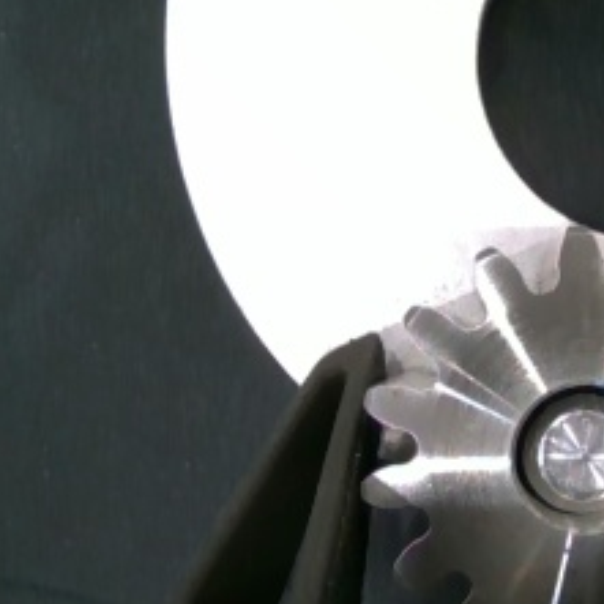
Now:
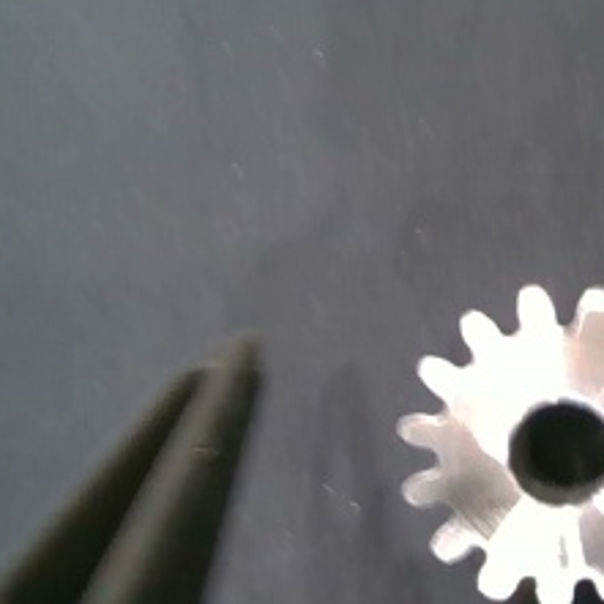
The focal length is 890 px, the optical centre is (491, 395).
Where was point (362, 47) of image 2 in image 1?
out of view
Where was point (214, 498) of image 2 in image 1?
on the gripper
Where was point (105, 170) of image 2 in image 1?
out of view
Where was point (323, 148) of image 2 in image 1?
out of view
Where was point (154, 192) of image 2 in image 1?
out of view
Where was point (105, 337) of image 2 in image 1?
out of view
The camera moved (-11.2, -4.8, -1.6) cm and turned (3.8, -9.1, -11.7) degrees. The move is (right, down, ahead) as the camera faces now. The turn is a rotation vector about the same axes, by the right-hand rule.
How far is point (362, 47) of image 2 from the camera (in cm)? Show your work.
Same point in image 1: out of view, so can't triangulate
Estimated depth ≈ 17.1 cm
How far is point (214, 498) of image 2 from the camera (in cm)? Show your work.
Same point in image 1: it moves with the camera, so can't triangulate
Estimated depth ≈ 10.0 cm
